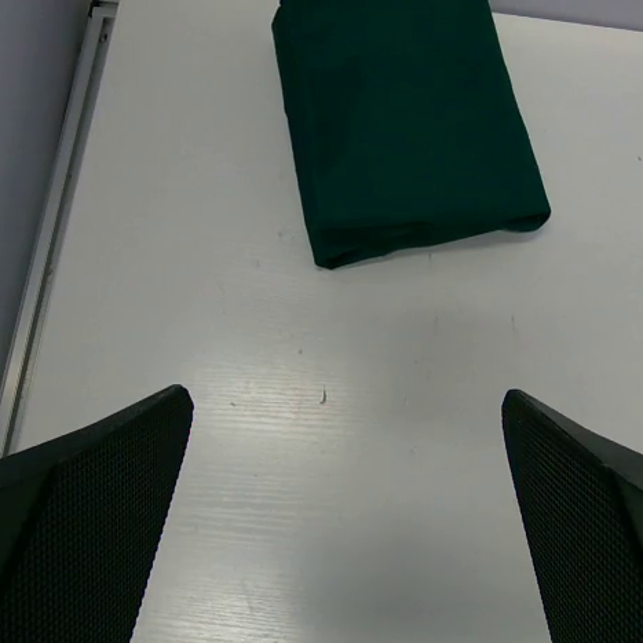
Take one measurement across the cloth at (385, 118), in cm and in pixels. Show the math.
Real size ≈ 18.9 cm
Opposite edges: (290, 137), (512, 95)
Apparent size = sqrt((512 - 290)^2 + (137 - 95)^2) = 226 px
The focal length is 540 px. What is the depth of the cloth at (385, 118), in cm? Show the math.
Distance from the camera = focal length * real size / apparent size = 540 * 18.9 / 226 = 45.2 cm
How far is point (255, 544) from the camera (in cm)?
38.9
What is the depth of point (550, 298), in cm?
45.3
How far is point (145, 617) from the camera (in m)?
0.372
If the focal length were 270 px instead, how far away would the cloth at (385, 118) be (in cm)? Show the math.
Distance from the camera = focal length * real size / apparent size = 270 * 18.9 / 226 = 22.6 cm
